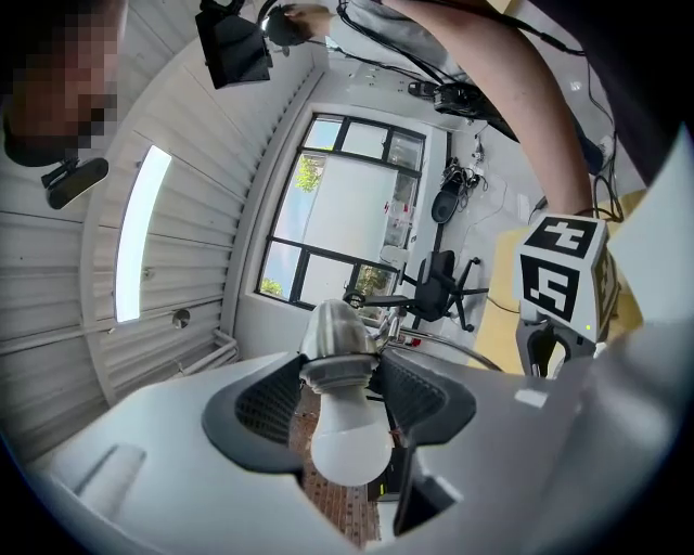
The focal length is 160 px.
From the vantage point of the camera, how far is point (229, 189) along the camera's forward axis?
69.61 inches

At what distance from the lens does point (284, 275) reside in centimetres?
261.8

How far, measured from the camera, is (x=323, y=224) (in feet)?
8.413

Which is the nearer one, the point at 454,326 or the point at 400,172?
the point at 454,326

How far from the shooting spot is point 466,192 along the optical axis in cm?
168.1

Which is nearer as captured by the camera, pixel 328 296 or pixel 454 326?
pixel 454 326

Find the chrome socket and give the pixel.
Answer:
(336, 334)

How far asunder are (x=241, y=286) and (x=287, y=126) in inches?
110.17

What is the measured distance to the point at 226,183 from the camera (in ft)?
5.492

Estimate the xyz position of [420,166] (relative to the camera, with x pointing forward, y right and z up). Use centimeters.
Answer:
(248.5, 140.2, 197.1)

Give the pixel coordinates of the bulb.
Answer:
[350,440]

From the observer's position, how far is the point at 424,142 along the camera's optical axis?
2.444 meters

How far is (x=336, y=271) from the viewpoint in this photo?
8.434 ft

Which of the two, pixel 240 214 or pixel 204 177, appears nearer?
pixel 204 177

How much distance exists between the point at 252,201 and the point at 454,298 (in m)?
2.901

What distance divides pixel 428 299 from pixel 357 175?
2.326m

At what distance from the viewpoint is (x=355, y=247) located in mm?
2544

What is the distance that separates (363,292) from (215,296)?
2.283m

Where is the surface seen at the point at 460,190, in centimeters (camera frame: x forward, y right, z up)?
(177.1, 157.3, 113.7)
